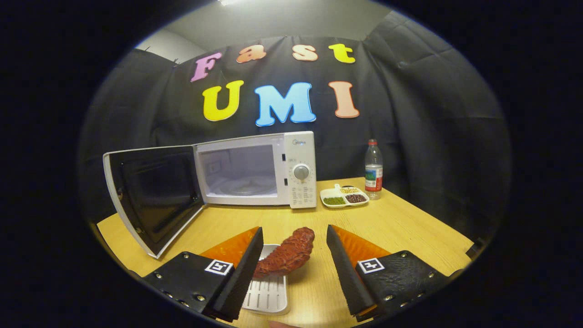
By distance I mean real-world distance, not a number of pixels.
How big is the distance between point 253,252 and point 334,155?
2.539ft

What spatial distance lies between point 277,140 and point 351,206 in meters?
0.29

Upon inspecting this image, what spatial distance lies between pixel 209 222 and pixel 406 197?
2.944 feet

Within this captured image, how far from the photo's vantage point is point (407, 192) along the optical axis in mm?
639

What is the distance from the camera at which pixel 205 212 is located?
40.4cm

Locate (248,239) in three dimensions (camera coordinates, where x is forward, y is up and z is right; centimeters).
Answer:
(10.8, -6.7, -4.0)

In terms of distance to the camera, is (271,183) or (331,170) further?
(331,170)

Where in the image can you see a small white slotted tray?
[268, 291]

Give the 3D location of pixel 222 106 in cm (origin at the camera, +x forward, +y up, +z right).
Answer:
(78.4, 45.7, -46.1)

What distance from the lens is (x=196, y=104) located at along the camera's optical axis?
0.77m

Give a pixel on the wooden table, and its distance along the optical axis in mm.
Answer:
(401,227), 245 mm

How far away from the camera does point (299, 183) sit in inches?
15.55

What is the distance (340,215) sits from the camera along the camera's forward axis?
35.0 cm

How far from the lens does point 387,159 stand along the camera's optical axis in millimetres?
766

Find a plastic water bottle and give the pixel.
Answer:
(373,171)

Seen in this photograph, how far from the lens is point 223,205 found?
0.46 metres

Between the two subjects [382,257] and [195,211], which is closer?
[382,257]

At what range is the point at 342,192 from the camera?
0.49 metres

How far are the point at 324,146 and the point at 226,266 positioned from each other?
2.627 feet

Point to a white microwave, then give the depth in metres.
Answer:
[255,171], 0.418 metres

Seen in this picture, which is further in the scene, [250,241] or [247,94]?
[247,94]
